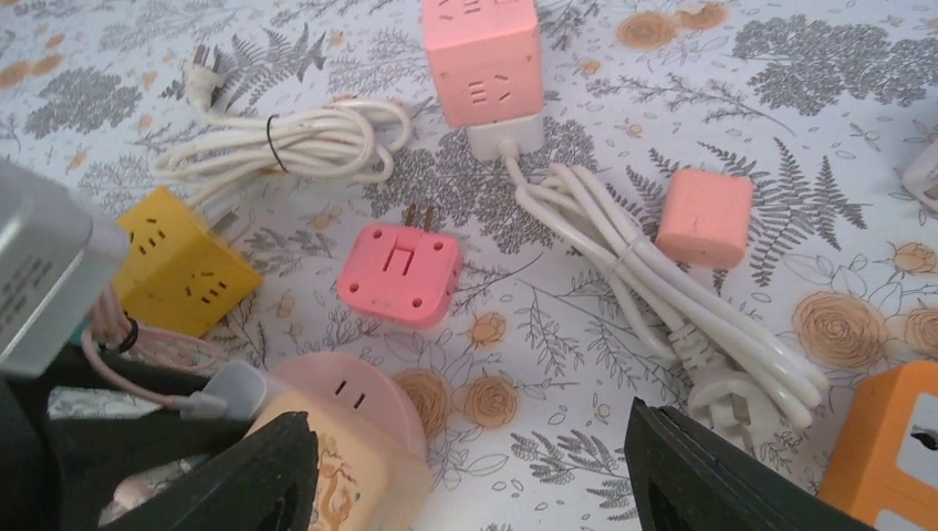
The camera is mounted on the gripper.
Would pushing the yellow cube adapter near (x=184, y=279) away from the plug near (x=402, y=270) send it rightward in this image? No.
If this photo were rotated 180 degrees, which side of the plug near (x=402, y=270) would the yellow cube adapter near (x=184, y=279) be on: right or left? Right.
